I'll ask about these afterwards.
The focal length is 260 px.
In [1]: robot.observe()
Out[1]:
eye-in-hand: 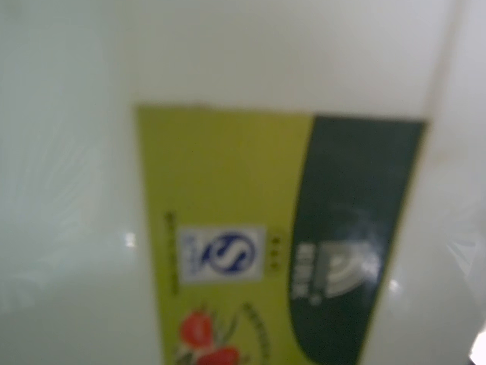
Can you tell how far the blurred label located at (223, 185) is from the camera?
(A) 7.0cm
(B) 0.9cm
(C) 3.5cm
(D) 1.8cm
(C) 3.5cm
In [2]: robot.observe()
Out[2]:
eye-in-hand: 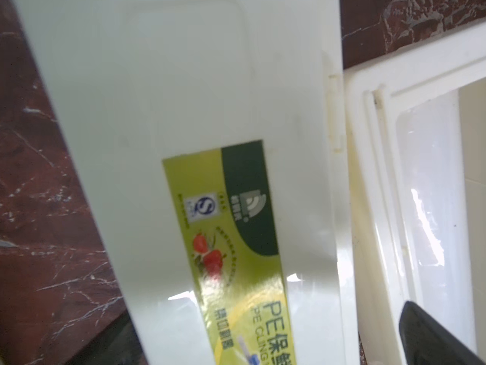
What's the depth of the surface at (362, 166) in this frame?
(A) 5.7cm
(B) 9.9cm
(B) 9.9cm
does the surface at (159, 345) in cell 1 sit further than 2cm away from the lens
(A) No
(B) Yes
(B) Yes
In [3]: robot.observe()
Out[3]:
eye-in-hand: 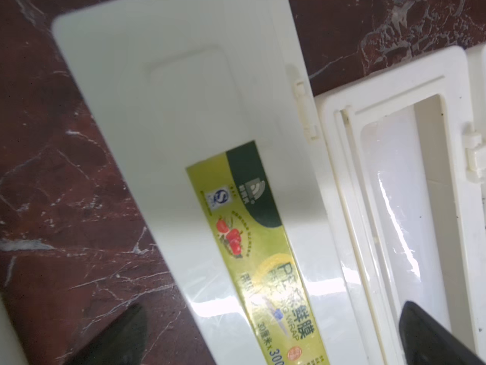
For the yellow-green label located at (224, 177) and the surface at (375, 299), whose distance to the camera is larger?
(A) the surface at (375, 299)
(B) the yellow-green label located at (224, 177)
(A) the surface at (375, 299)
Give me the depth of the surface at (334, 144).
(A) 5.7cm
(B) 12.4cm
(B) 12.4cm
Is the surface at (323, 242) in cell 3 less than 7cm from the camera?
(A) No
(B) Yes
(A) No
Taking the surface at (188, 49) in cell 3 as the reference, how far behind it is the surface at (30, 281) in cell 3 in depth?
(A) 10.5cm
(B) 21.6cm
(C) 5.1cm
(A) 10.5cm
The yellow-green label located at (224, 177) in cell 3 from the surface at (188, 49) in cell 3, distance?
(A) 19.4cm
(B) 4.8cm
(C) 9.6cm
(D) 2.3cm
(B) 4.8cm
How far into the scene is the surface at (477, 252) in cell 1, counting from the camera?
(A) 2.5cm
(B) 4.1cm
(B) 4.1cm
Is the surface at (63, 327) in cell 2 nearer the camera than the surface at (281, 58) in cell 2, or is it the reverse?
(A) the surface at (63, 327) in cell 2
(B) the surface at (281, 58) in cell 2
(B) the surface at (281, 58) in cell 2
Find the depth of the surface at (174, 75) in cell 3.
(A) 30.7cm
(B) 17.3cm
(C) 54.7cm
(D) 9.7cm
(D) 9.7cm
